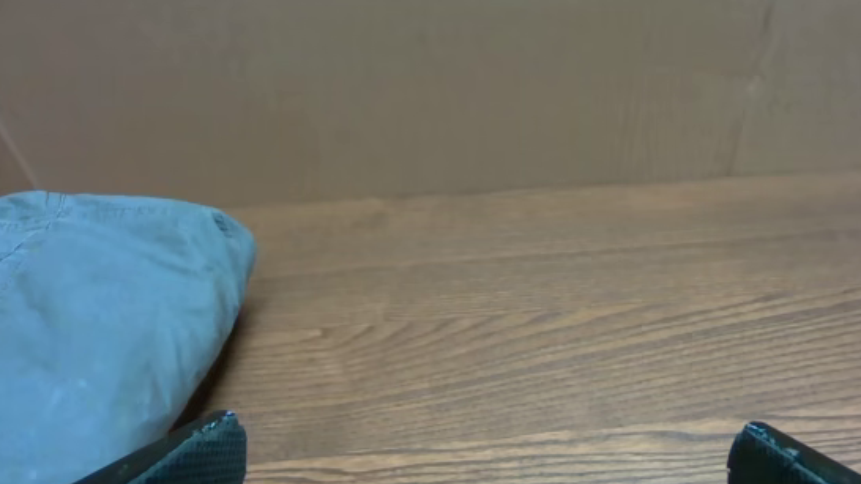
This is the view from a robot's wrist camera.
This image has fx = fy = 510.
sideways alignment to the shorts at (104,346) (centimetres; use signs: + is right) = -19.2
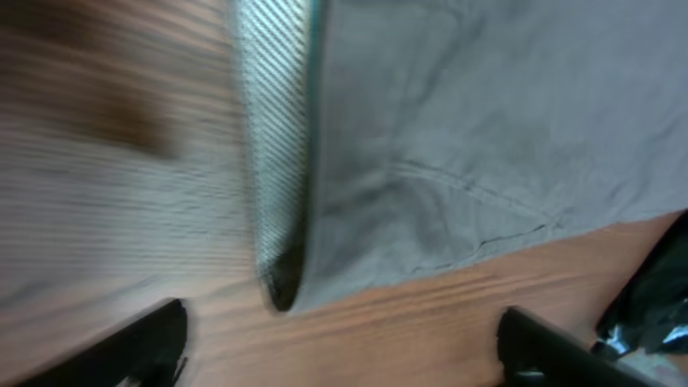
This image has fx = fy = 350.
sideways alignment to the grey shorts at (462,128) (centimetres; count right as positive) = +5.4
